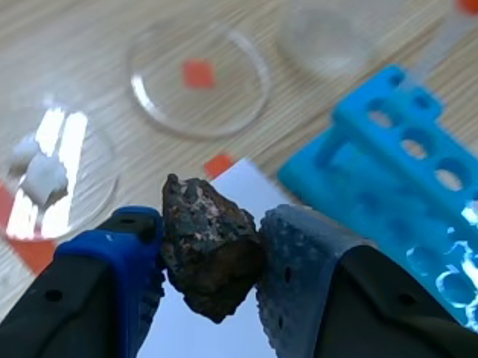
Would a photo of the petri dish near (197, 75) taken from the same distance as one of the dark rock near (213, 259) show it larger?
Yes
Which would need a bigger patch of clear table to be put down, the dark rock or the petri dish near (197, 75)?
The petri dish
